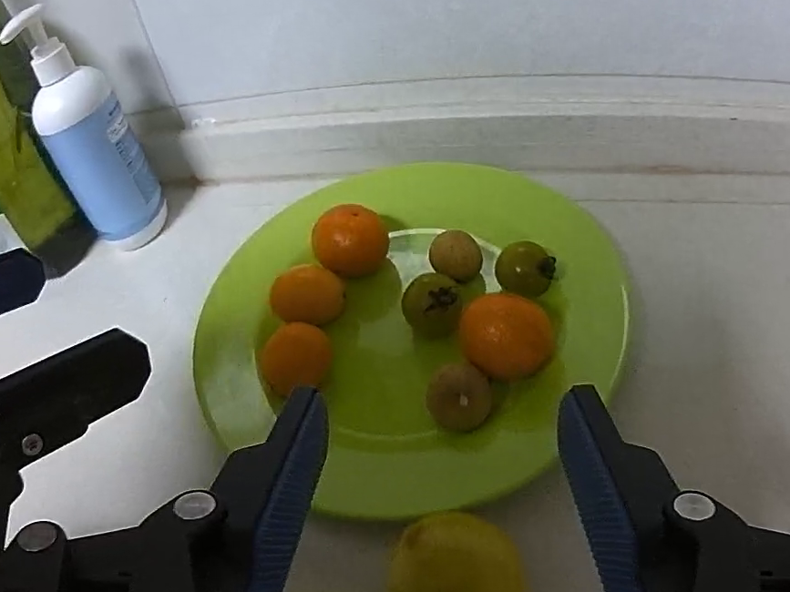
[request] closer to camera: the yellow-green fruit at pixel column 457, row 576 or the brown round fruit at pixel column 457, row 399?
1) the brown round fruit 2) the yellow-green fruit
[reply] 2
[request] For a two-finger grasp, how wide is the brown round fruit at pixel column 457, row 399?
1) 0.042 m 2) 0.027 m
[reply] 2
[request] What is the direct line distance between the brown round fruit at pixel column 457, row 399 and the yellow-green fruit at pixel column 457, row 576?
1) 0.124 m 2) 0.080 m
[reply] 2
